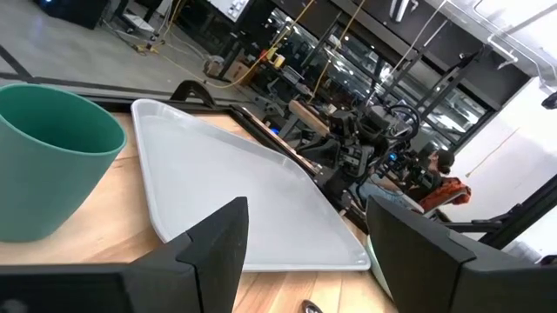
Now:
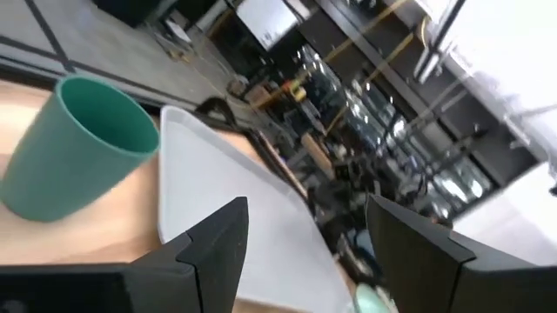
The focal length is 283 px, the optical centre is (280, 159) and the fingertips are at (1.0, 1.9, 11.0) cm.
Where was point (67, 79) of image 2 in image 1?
[1, 89]
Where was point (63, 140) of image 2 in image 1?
[21, 157]
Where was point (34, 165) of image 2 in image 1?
out of view
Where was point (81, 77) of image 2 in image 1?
[19, 85]
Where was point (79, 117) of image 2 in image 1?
[30, 131]
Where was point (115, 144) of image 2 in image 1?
[79, 149]
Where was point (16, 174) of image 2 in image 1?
out of view
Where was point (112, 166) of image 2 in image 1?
[84, 171]
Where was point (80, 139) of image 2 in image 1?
[38, 152]
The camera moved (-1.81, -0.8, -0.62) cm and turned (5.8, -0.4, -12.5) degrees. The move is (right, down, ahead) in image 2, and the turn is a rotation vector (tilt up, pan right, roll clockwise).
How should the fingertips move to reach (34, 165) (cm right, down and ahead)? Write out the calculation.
In image 1: out of view, so can't triangulate
Estimated depth ~ 19.3 cm
Right of the camera ~ -17.1 cm
Down from the camera ~ 0.4 cm
From the fingertips = (right, down, depth) - fingertips = (-17.1, 0.4, 19.3) - (1.0, 1.9, 11.0) = (-18.1, -1.5, 8.3) cm
Would the fingertips close on that exact spot? no
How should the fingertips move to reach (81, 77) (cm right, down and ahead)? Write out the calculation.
In image 1: (19, 85)
Lens distortion: small
Without the rotation = (19, 85) rotated by (-5.8, 0.4, 12.5) degrees = (49, 63)
Parallax in x = 49 - 81 = -32 px
Pixels from centre = 49 - 280 = -231 px
Depth = (focal length * move right - pixels from centre * move ahead) / parallax = (283 * (-1.81) - (-231) * (-0.62)) / (-32) = (-512.23 - 143.22) / (-32) = -655.45 / (-32) = 20.5 cm
Right of the camera ~ -14.7 cm
Down from the camera ~ -6.0 cm
From the fingertips = (right, down, depth) - fingertips = (-14.7, -6.0, 20.5) - (1.0, 1.9, 11.0) = (-15.7, -7.9, 9.5) cm
Would the fingertips close on that exact spot? no
